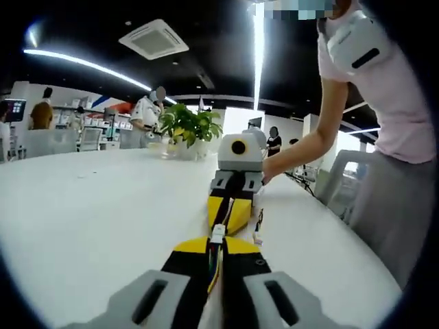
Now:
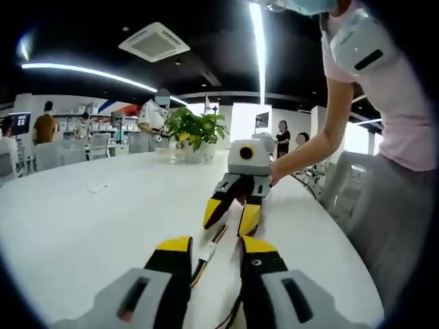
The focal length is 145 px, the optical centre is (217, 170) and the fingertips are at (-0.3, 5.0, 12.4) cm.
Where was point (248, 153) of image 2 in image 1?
[241, 147]
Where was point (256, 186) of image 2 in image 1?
[247, 181]
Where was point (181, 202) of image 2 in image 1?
[173, 195]
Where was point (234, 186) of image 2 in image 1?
[229, 183]
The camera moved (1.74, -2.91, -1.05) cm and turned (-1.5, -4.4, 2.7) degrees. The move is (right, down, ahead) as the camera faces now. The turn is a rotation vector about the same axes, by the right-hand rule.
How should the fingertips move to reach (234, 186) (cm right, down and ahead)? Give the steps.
Same point in image 1: (229, 183)
Lens distortion: small
With the camera's turn undone = (229, 183) rotated by (1.5, 4.4, -2.7) degrees = (241, 178)
Disparity in y = 178 - 186 = -8 px, too small to triangulate
Estimated depth: about 24.7 cm
Right of the camera = (x - centre x) * depth / focal length = (234 - 217) * 24.7 / 145 = 2.9 cm
Down from the camera = (y - centre y) * depth / focal length = (186 - 170) * 24.7 / 145 = 2.7 cm
Offset = (right, down, depth) - fingertips = (2.9, 2.7, 24.7) - (-0.3, 5.0, 12.4) = (3.2, -2.3, 12.3) cm
Would closing now pinch that exact spot? no
